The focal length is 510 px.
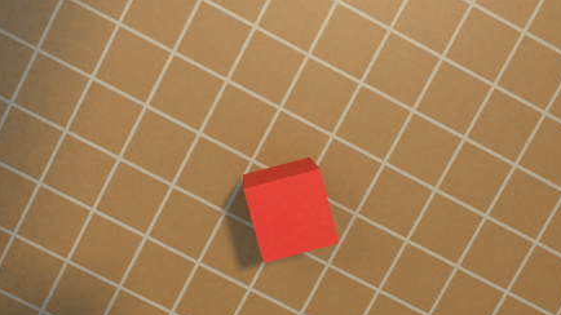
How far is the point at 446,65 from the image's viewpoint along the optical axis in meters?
0.23

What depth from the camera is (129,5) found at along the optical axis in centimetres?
21.6

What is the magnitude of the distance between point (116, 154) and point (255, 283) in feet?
0.28

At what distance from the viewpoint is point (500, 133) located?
0.24 meters

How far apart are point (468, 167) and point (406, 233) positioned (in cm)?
4.1

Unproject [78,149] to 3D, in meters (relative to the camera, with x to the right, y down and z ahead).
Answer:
(-0.090, -0.004, 0.223)

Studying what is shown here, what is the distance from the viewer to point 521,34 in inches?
9.11

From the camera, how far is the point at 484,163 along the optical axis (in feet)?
0.78

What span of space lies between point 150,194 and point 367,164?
3.88 inches

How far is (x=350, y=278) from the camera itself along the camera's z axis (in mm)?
242

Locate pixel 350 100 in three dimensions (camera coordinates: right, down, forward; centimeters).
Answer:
(3.1, -2.6, 23.0)

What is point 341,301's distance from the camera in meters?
0.24

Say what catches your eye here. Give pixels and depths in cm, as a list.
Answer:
- cube (290,209): 20.3 cm

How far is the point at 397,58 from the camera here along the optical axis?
0.23 m
